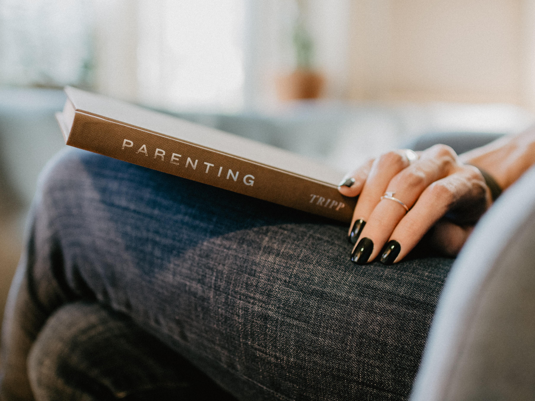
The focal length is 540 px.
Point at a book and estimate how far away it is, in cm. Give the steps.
Pixel: (201, 155)
Endpoints: (55, 114), (355, 202)
Size in the image = √((355 − 55)² + (202 − 114)²) = 313 px
True size ≈ 21.8 cm
Depth = focal length × true size ÷ size in the image = 540 × 21.8 ÷ 313 = 37.6 cm
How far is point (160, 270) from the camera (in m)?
0.438
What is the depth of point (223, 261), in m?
0.401
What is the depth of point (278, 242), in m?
0.391
